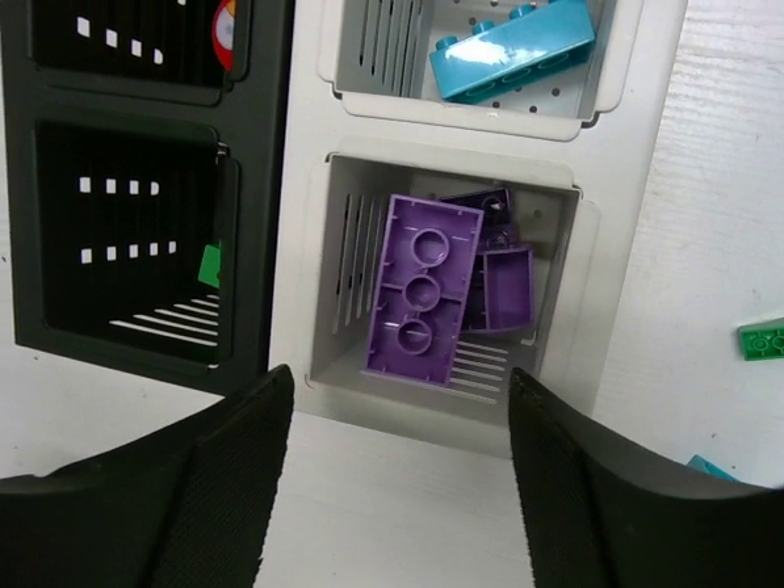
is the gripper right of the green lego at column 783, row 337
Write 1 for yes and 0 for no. 0
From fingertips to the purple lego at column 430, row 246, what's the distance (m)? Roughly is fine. 0.05 meters.
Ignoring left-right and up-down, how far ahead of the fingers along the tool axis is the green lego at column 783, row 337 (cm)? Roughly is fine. 7 centimeters.
